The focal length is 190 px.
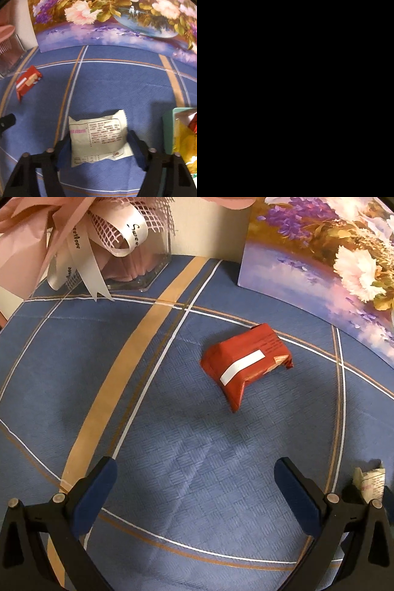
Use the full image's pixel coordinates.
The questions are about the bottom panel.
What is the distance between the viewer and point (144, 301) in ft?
0.703

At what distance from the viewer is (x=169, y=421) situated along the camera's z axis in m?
0.153

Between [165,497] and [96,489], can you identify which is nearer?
[96,489]

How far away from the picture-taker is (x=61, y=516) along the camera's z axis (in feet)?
0.151

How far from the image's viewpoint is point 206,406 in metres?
0.158

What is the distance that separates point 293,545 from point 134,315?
0.298 metres

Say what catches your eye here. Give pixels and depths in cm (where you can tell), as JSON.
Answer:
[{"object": "floral painting", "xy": [346, 272]}, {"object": "pink ribbon bouquet", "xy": [73, 242]}, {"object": "blue checked tablecloth", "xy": [164, 439], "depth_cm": 14.7}, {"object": "red snack packet", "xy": [245, 362], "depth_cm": 14.7}]

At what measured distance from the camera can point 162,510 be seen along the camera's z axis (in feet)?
0.407

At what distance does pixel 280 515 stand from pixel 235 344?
152 mm

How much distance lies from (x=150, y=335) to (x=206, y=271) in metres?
0.154

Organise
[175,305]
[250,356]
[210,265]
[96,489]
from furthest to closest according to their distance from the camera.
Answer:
[210,265], [175,305], [250,356], [96,489]

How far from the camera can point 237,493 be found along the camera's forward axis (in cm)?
13.0

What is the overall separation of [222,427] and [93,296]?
0.213 meters

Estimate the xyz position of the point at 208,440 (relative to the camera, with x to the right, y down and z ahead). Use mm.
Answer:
(9, 38, 147)

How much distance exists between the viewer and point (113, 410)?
6.17 inches

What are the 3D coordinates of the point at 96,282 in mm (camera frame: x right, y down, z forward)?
(-114, -130, 162)

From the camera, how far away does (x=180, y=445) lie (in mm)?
145

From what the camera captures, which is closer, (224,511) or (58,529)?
(58,529)
